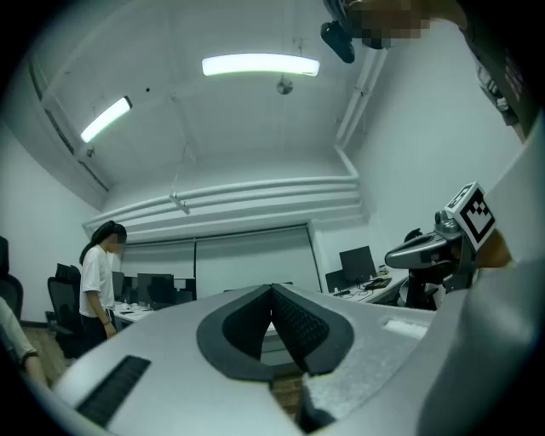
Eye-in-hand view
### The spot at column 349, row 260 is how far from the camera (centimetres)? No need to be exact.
140 cm

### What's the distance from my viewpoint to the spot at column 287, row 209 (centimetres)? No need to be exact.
189 cm

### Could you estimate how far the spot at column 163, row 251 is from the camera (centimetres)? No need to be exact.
171 cm

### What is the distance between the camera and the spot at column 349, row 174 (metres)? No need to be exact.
2.18 m

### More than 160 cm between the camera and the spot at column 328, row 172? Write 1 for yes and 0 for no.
1

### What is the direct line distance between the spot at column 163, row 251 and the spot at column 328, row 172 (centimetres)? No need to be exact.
315 cm

